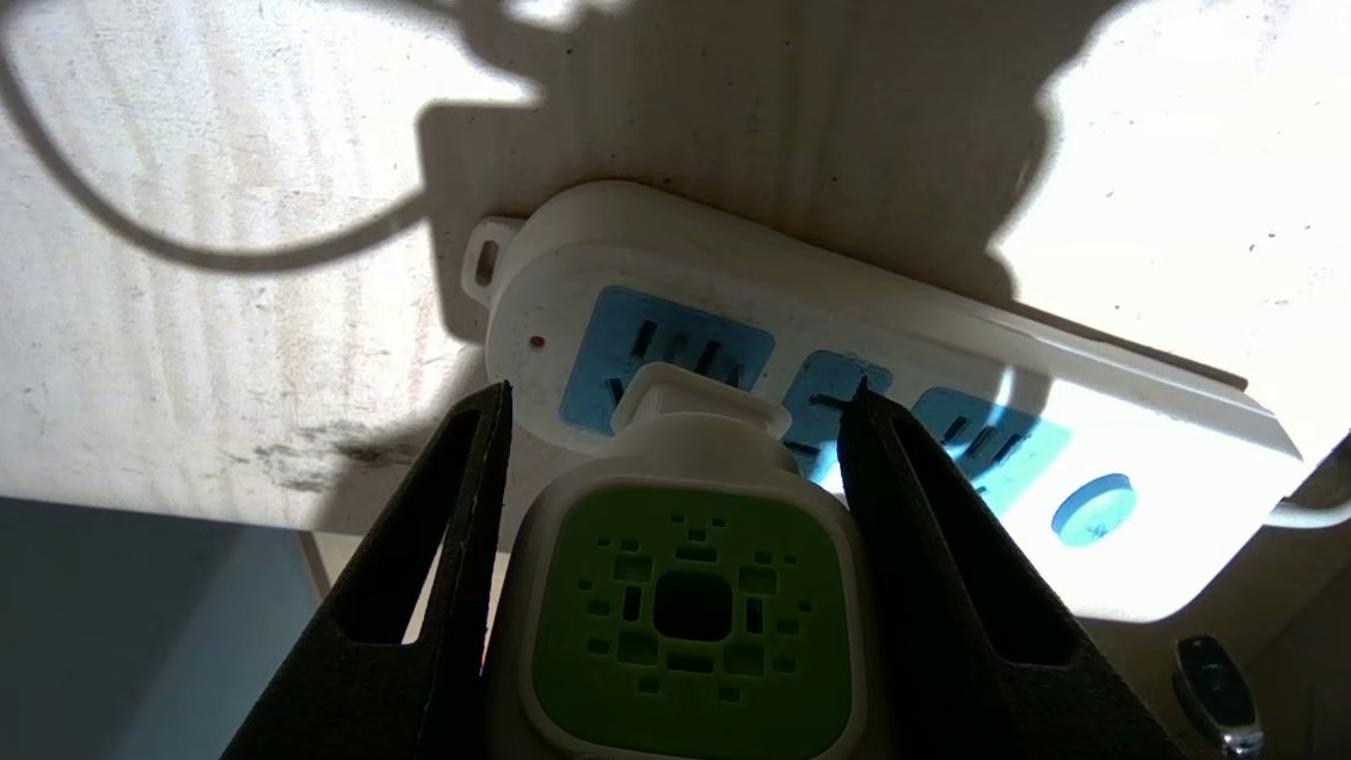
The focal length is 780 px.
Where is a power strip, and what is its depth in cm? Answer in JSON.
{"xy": [631, 234], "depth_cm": 14.1}
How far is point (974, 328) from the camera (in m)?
0.158
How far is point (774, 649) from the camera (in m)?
0.082
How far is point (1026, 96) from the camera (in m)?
0.144
